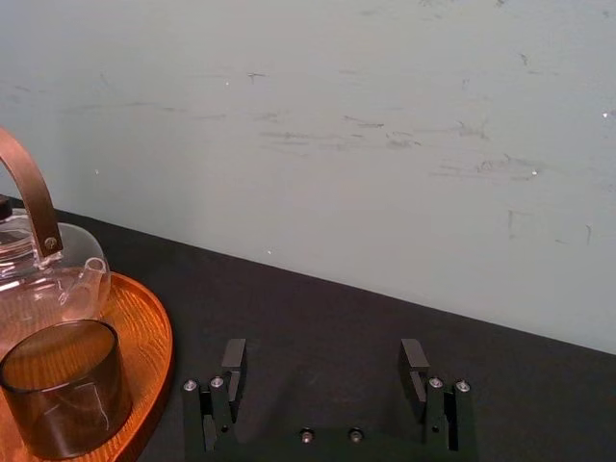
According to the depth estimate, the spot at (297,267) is 470 millimetres from the camera.
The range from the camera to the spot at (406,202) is 381 millimetres.
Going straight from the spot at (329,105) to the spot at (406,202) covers 124 millimetres.
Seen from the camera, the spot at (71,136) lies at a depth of 553 millimetres.
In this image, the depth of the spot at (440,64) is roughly 322 millimetres.
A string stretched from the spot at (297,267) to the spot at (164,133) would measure 239 millimetres.
